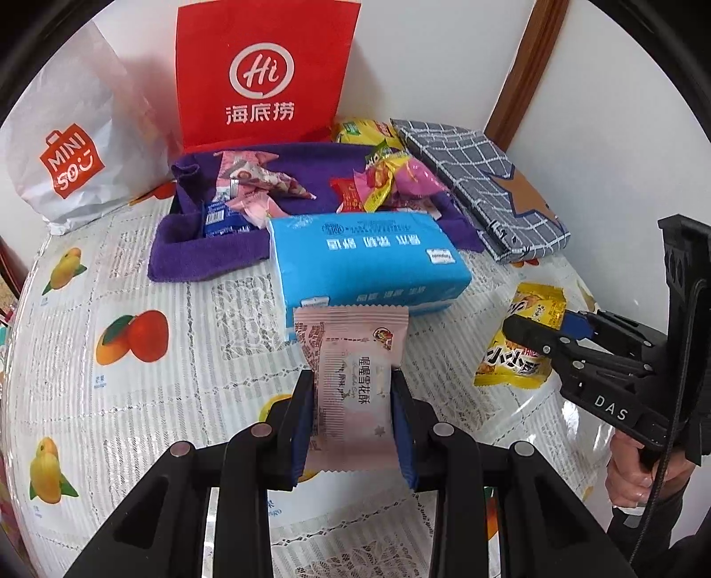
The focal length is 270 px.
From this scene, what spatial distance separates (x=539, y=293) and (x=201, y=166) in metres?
0.418

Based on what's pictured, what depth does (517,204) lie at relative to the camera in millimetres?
405

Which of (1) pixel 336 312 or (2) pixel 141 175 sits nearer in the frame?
(1) pixel 336 312

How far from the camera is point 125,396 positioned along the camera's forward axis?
0.502ft

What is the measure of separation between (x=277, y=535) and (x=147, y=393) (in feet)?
0.460

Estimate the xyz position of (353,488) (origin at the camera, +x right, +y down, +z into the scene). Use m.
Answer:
(0.002, 0.119, 0.153)

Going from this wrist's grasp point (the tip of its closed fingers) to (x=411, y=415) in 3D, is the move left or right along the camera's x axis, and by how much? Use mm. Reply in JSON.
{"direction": "right", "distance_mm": 20}

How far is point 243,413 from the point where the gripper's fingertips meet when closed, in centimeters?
9.5

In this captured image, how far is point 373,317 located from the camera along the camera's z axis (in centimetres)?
12.3

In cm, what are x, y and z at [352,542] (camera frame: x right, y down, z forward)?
(0.1, 15.4, 13.3)

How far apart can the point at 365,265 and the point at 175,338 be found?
0.541 ft

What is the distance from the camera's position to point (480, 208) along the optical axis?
1.047ft

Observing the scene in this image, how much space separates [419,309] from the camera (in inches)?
9.21

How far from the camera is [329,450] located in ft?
0.336

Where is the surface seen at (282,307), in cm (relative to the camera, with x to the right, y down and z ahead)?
(-4.5, -0.1, 17.7)

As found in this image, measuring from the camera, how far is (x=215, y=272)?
0.726ft

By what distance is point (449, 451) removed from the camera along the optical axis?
0.212 feet

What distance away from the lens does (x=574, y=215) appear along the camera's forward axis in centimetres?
43.8

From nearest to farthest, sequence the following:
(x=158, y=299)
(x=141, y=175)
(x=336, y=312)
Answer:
1. (x=336, y=312)
2. (x=158, y=299)
3. (x=141, y=175)

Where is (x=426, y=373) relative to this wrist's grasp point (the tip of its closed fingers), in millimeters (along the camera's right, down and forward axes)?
(63, 19, 87)

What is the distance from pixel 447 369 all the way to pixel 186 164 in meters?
0.392

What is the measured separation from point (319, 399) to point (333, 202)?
0.275 m

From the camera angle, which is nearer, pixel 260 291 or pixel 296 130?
pixel 260 291

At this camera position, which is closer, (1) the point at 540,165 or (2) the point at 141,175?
(2) the point at 141,175

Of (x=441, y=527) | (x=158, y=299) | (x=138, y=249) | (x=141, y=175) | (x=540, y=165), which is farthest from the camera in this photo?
(x=540, y=165)

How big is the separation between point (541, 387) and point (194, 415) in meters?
0.314

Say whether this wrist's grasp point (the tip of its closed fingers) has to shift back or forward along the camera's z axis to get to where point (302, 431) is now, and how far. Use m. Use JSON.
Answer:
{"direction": "back", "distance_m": 0.047}
